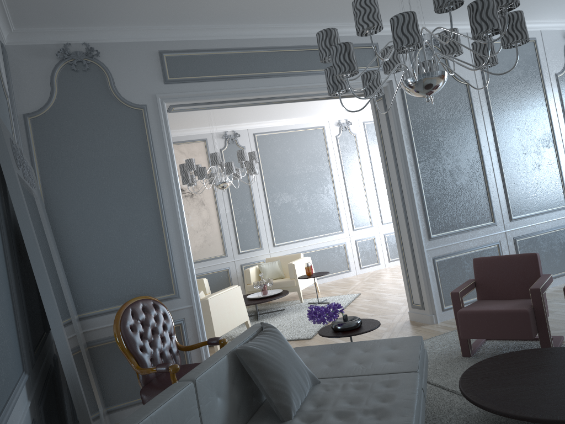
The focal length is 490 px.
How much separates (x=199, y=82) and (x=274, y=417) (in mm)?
2608

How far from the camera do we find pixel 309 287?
7.86 meters

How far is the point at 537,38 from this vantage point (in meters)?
5.21

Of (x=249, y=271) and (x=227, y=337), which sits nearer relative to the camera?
(x=227, y=337)

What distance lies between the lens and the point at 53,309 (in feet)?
6.31

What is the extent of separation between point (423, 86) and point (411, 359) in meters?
1.35

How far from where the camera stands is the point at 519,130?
4990mm

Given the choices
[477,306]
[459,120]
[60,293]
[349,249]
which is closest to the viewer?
[60,293]

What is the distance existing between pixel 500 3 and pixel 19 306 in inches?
95.7

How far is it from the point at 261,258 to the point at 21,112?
15.8 feet

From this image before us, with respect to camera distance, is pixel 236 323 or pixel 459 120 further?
pixel 236 323

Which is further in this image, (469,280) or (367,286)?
(367,286)

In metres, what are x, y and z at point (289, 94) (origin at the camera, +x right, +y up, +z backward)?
(0.06, 0.91, -4.09)

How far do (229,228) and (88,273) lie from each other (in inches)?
165

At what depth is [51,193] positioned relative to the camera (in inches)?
131

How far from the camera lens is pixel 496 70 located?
4952 millimetres

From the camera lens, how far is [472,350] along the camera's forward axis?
339 cm

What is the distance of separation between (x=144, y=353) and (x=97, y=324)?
0.49 metres

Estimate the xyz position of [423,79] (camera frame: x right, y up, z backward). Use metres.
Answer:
(0.68, 0.60, -2.37)

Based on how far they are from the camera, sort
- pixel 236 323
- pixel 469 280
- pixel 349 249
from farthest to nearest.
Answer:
pixel 349 249
pixel 236 323
pixel 469 280

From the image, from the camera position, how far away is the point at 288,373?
2.09 metres

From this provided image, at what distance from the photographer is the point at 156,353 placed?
3.17 m

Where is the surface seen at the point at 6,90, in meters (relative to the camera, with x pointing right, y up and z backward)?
(-1.58, 0.65, -2.81)
